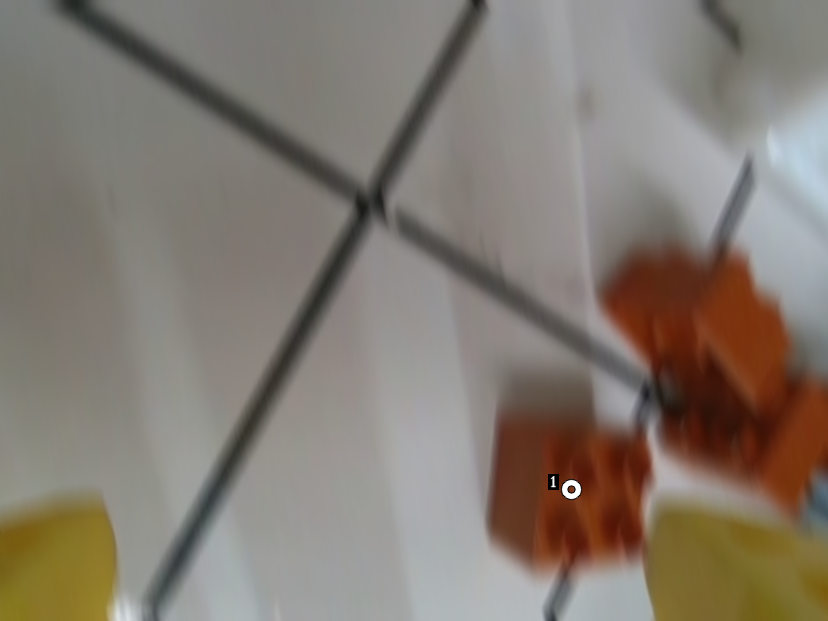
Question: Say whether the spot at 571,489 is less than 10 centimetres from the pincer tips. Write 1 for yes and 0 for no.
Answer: 1

